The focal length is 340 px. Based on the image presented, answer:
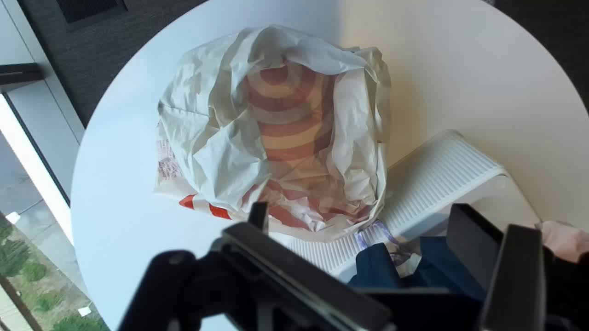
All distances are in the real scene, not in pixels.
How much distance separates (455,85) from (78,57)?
4.355 ft

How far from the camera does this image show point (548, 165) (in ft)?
1.91

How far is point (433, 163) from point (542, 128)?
21.6cm

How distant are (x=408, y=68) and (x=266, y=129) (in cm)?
25.3

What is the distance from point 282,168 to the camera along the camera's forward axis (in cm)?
45.4

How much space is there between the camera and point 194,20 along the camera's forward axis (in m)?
0.51

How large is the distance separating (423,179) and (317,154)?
161 millimetres

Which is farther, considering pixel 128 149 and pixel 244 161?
pixel 128 149

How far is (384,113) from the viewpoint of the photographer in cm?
43.8

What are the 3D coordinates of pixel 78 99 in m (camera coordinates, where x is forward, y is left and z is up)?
(1.326, 0.855, 0.268)

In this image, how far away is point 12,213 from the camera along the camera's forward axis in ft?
4.81

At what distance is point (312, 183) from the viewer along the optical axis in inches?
18.48

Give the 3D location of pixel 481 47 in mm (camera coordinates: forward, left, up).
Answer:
(520, -285, 184)

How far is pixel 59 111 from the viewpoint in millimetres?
1345

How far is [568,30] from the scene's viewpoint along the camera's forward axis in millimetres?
1199

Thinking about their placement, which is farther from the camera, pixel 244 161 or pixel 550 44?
pixel 550 44

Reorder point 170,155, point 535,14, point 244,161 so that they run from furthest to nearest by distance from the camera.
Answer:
point 535,14 → point 170,155 → point 244,161

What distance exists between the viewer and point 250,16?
506mm

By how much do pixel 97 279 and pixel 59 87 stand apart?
0.97 metres

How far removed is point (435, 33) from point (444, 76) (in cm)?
6.6

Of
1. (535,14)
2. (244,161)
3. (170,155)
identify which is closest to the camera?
(244,161)

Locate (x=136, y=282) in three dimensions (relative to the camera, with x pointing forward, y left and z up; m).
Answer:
(0.685, 0.324, -0.235)

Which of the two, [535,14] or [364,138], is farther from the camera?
[535,14]
